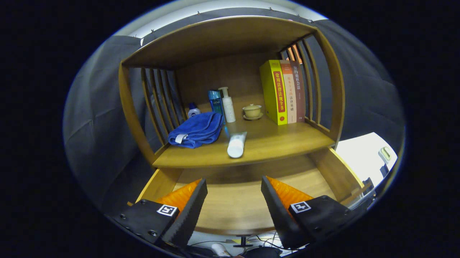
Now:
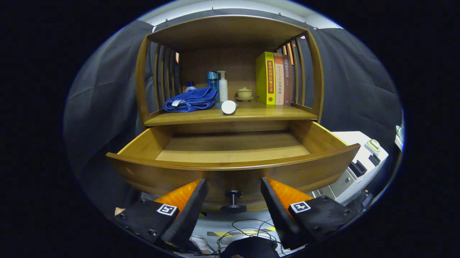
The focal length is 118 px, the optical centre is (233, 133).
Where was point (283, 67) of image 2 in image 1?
[293, 78]
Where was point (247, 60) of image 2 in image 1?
[250, 70]
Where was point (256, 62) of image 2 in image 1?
[260, 71]
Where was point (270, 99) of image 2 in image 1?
[281, 118]
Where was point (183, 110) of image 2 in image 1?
[188, 145]
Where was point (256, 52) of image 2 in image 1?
[259, 59]
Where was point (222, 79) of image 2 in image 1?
[226, 96]
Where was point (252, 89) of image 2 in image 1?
[260, 104]
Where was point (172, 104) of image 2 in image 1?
[175, 140]
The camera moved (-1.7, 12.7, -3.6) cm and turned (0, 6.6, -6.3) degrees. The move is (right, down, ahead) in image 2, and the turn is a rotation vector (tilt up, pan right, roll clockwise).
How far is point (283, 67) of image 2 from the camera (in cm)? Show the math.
Match in image 1: (293, 78)
Lens distortion: too large to triangulate
Estimated depth ≈ 41.5 cm
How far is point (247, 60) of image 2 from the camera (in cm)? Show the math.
Match in image 1: (250, 70)
Lens distortion: too large to triangulate
Estimated depth ≈ 55.0 cm
